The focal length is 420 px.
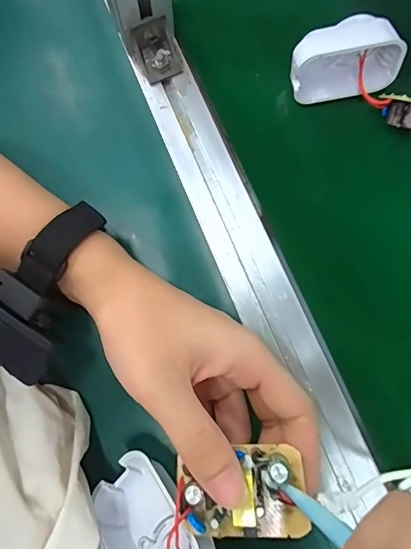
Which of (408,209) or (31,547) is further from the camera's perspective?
(408,209)

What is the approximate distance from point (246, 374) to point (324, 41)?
8.81 inches

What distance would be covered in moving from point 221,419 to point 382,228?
19.6cm

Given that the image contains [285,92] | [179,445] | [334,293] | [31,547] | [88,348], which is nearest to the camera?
[179,445]

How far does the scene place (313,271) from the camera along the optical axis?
1.152 ft

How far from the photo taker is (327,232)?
34.4 centimetres

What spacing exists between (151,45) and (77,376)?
24.3cm

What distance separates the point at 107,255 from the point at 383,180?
223 mm

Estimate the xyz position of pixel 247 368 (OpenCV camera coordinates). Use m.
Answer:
(0.019, 0.044, 0.218)

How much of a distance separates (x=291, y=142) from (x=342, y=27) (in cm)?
8.6

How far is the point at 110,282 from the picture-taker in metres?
0.23

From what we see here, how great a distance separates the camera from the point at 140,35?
279 mm

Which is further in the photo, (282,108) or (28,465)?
(282,108)

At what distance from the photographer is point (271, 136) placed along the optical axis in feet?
1.05

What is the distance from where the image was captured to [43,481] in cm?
22.9

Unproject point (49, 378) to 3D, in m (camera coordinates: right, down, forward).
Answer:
(-0.102, 0.066, 0.275)

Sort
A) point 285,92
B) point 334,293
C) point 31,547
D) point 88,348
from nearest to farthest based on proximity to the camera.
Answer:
point 31,547, point 88,348, point 285,92, point 334,293

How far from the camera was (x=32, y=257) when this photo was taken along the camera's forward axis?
0.23m

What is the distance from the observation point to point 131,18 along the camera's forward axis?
0.869ft

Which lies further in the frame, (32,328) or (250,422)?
(250,422)

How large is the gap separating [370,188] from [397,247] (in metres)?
0.05

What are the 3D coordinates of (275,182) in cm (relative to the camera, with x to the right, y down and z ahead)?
(5.5, -7.5, 33.1)

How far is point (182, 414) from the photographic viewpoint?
0.20m
